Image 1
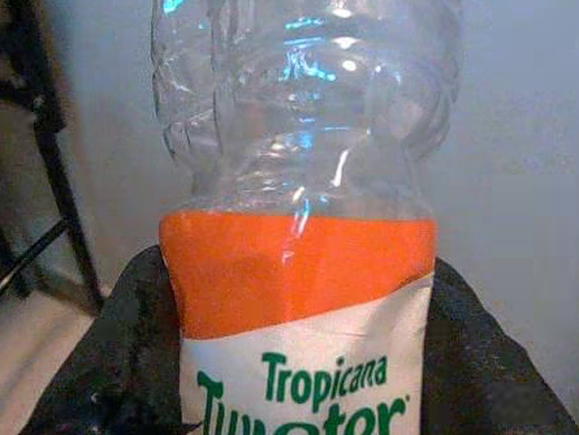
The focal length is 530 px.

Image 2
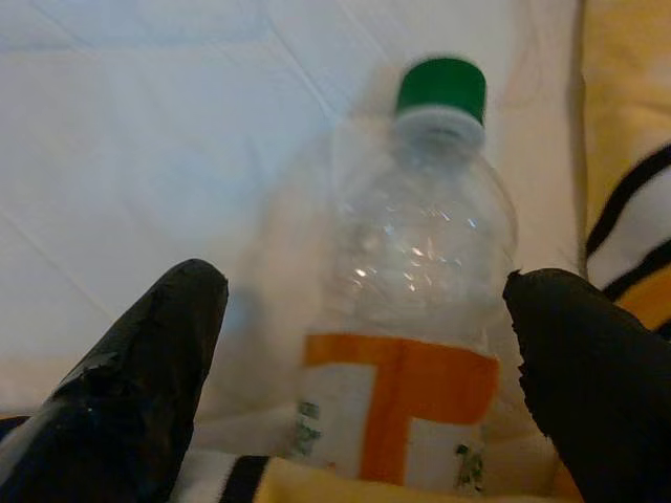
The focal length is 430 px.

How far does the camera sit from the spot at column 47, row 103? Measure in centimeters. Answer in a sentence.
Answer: I'd estimate 12.2 cm.
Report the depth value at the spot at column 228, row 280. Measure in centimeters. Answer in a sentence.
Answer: It's roughly 12.1 cm from the lens.
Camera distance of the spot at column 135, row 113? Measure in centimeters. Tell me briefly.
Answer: 12.5 cm or so.
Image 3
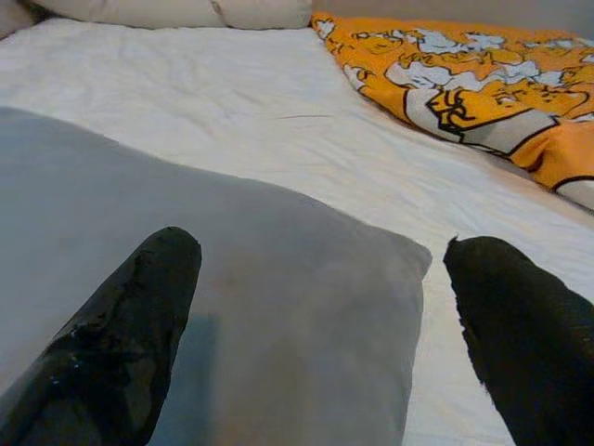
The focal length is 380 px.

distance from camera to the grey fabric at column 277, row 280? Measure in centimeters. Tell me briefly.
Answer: 15.7 cm.
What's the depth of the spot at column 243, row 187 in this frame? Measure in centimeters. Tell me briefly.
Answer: Maybe 21.0 cm.
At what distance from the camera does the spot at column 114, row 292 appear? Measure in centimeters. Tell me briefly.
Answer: Roughly 6.8 cm from the viewpoint.
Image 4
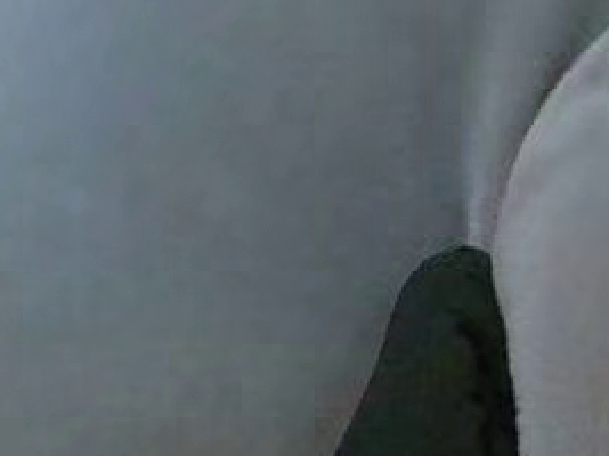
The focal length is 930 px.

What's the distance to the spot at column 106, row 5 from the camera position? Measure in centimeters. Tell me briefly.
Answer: Estimated at 10.6 cm.
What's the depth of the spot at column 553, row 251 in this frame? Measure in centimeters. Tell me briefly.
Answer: Looks like 7.1 cm.
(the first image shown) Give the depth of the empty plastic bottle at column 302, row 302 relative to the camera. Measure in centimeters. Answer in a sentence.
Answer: It's roughly 6.2 cm from the lens.
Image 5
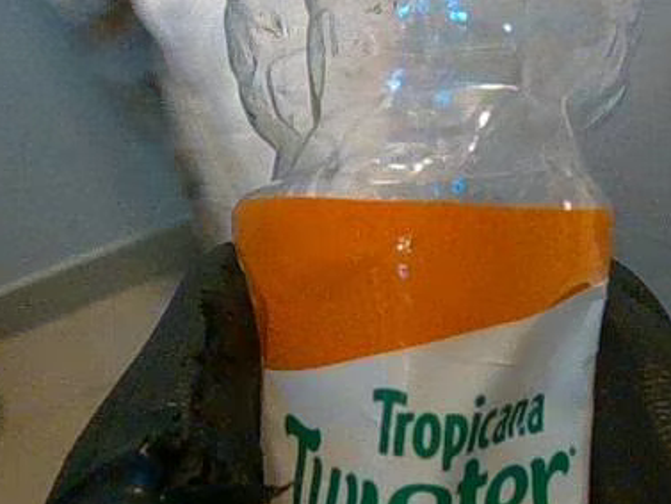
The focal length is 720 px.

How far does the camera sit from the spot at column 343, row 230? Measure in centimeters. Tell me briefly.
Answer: Approximately 6.4 cm.
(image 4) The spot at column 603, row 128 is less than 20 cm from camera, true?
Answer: yes
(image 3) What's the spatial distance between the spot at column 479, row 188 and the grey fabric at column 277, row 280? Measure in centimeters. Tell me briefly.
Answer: 39.5 cm
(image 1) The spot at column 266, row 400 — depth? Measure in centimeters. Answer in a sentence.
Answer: Its depth is about 6.2 cm.
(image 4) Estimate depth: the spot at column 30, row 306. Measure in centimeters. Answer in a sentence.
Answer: It's roughly 9.5 cm from the lens.
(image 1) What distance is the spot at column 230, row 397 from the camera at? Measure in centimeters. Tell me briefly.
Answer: Somewhere near 6.3 cm.
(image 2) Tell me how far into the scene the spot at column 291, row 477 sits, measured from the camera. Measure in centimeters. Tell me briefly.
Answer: 7.0 cm.
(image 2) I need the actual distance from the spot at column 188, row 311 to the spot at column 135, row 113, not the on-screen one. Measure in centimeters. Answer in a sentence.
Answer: They're about 7.7 cm apart.
